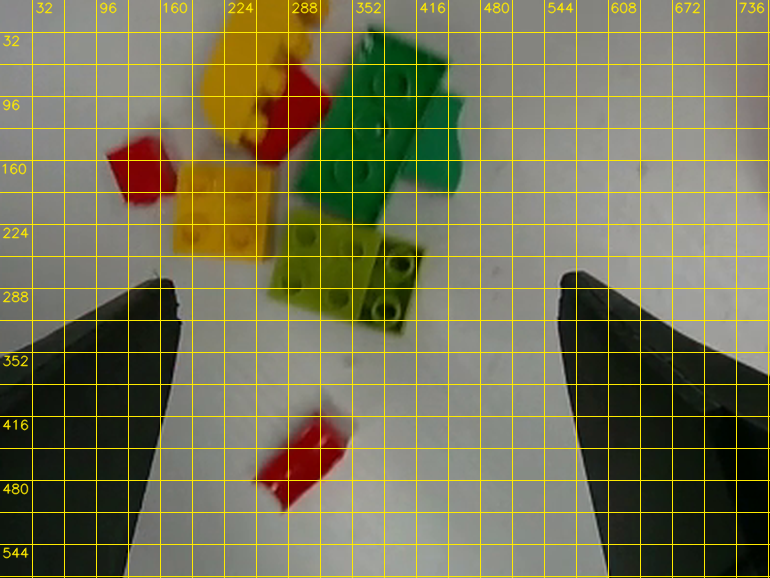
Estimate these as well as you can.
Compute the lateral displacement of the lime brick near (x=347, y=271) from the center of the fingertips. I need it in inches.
0.4 inches left or so.

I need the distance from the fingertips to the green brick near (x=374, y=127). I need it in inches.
It measures 4.8 inches.

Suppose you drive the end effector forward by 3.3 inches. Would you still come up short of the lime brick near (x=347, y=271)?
no

